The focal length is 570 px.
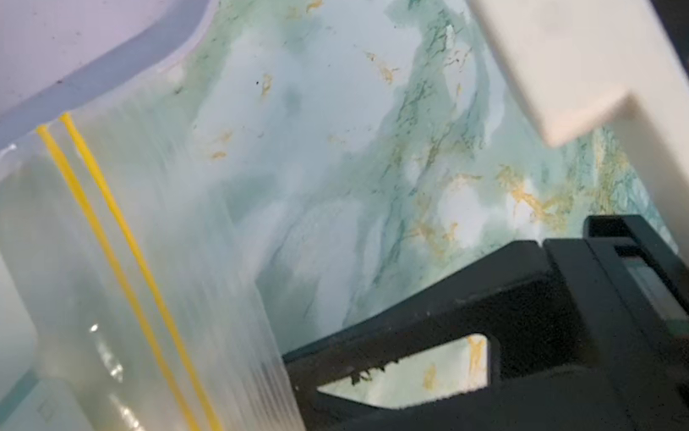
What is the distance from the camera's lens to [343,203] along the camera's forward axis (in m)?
0.202

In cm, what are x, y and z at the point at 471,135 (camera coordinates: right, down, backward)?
(5.4, -3.5, -26.6)

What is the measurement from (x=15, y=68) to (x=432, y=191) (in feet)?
0.547

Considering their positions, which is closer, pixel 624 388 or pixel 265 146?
pixel 624 388

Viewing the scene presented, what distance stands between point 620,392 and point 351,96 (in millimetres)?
127

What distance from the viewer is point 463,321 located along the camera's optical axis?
0.492 feet

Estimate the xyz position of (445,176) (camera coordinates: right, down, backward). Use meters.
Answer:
(0.040, -0.017, -0.249)

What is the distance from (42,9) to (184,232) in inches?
2.57

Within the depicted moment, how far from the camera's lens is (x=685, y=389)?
11.3 centimetres

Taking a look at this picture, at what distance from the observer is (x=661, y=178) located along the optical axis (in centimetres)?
10.6

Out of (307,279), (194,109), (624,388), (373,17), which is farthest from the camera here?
(373,17)

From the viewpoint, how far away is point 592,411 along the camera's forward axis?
108mm

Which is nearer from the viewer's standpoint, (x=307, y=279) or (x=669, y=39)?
(x=669, y=39)

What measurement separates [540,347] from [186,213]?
95 mm

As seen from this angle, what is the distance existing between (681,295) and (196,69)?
0.126m

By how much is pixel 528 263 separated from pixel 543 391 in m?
0.043

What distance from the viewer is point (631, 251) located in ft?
0.494

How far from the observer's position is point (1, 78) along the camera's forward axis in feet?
0.377

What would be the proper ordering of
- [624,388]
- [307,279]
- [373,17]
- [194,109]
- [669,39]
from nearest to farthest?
[669,39] < [624,388] < [194,109] < [307,279] < [373,17]

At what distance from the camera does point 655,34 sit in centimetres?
8.6

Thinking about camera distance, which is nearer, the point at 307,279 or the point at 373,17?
the point at 307,279

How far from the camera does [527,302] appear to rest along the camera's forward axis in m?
0.149

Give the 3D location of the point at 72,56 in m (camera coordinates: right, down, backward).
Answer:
(-0.067, -0.037, -0.128)
